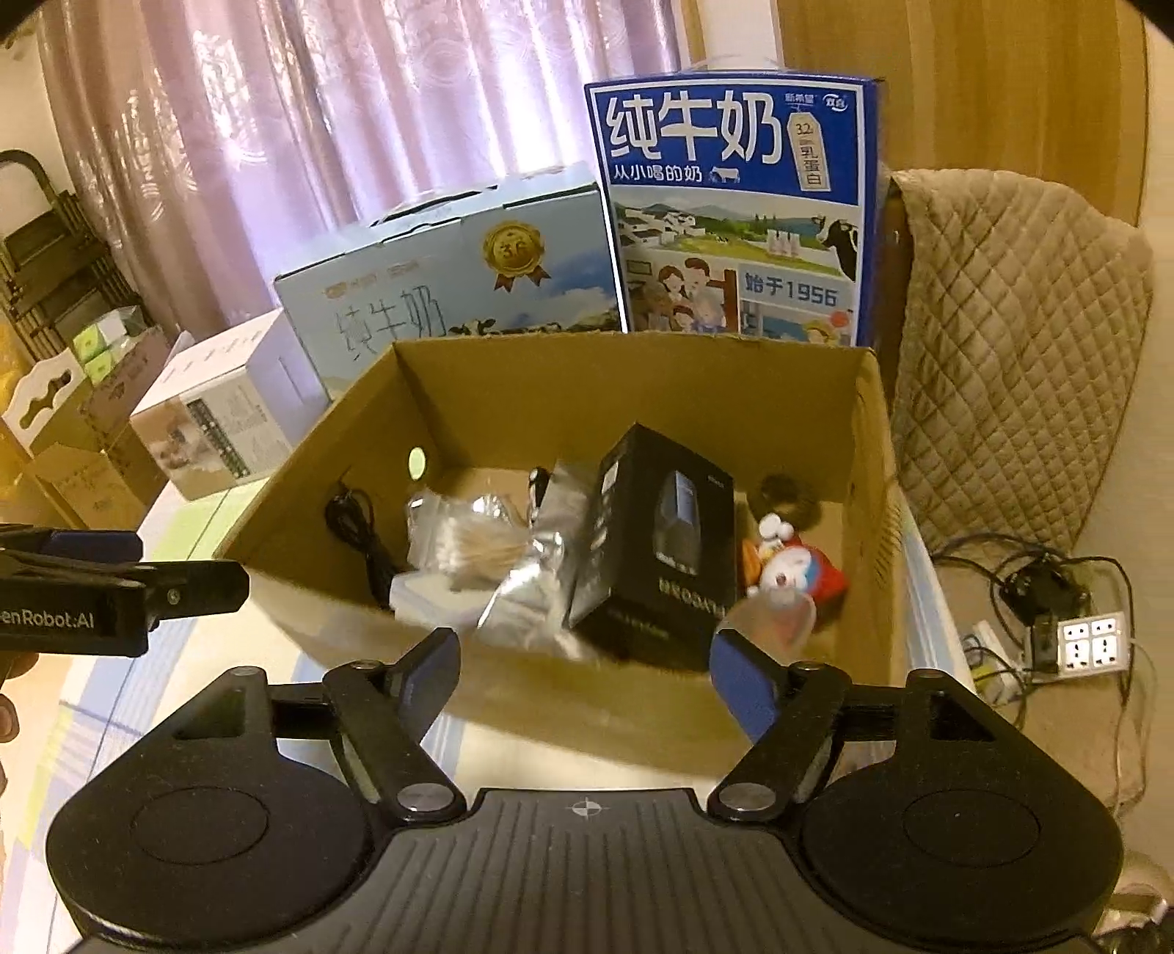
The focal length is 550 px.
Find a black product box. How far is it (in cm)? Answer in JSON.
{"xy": [658, 571], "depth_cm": 28.0}
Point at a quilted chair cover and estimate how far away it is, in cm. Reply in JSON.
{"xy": [1029, 289], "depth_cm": 39.3}
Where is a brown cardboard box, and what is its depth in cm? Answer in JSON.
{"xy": [491, 409], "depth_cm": 40.5}
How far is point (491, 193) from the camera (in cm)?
39.4
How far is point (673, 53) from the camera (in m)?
0.883
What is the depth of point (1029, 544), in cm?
61.6
